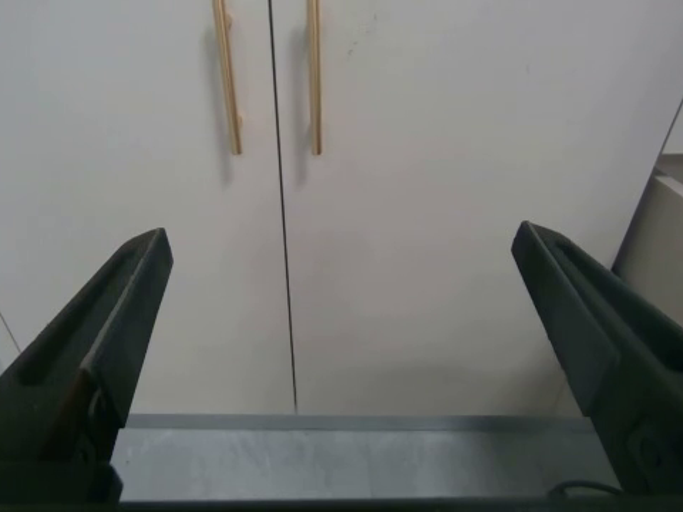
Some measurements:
[INFO] shallower of the spot at pixel 538,387 and the spot at pixel 310,309: the spot at pixel 310,309
[INFO] range to the spot at pixel 74,162: 0.482 m
[INFO] foreground pick, the spot at pixel 3,83 vs the spot at pixel 393,461: the spot at pixel 3,83
[INFO] the spot at pixel 542,105 distance from lens: 0.481 m
